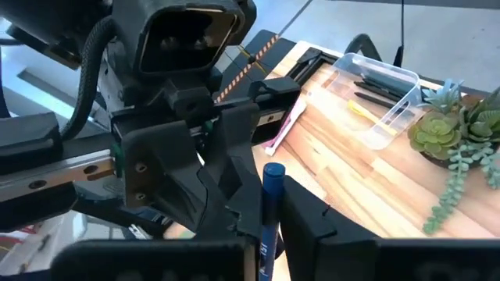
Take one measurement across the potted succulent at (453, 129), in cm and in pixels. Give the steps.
True span ≈ 18.3 cm
Opposite edges: (453, 83), (453, 209)
Span in the image = 209 - 83 = 126 px
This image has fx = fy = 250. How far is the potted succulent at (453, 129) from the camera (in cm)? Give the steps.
Distance = focal length * true span / span in the image = 250 * 18.3 / 126 = 36.3 cm
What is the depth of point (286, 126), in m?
0.667
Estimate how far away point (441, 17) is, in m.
1.540
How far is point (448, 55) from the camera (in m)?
1.391
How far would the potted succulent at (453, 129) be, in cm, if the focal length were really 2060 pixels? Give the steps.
Distance = focal length * true span / span in the image = 2060 * 18.3 / 126 = 299.2 cm
